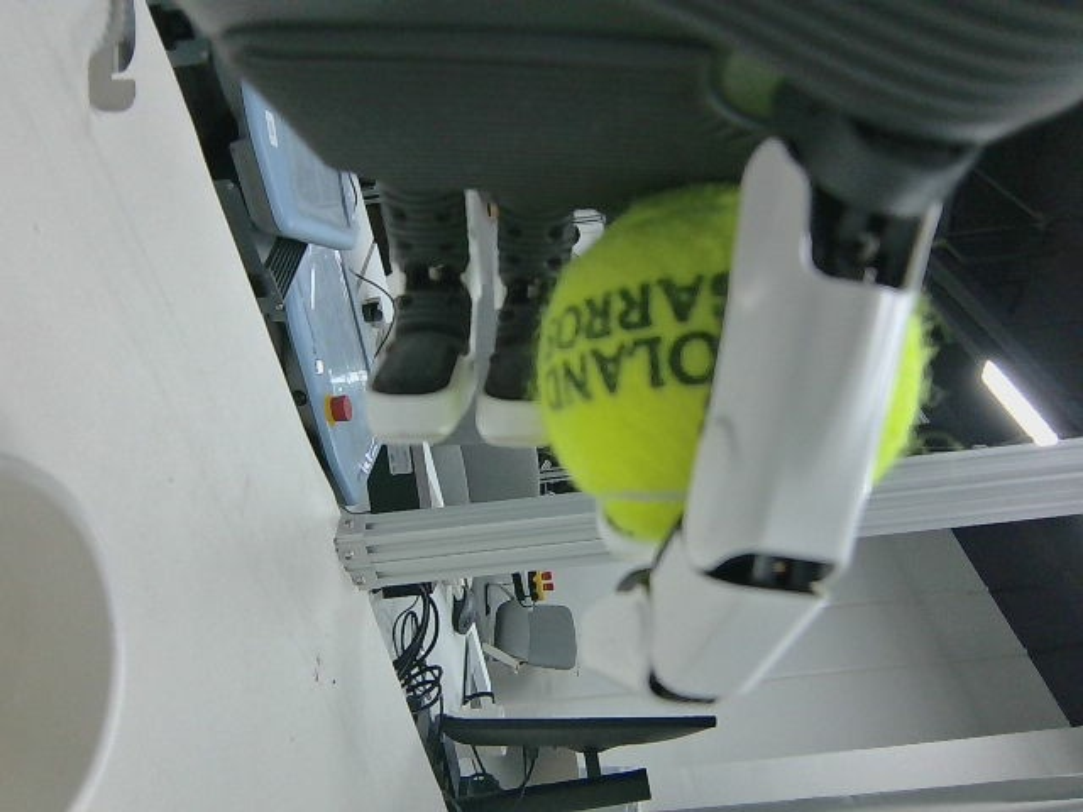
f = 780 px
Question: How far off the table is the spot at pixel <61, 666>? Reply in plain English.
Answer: It's 8.2 cm up.

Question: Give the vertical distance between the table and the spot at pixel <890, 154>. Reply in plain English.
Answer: Its height is 25.5 cm.

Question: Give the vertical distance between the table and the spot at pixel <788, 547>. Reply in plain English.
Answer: It's 24.6 cm up.

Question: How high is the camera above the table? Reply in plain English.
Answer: It's 22.7 cm up.

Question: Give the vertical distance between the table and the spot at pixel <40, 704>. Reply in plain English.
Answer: It's 7.6 cm up.

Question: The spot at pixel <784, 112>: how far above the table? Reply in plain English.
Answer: Its height is 24.8 cm.

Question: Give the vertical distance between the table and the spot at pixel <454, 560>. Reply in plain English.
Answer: It's 9.8 cm up.

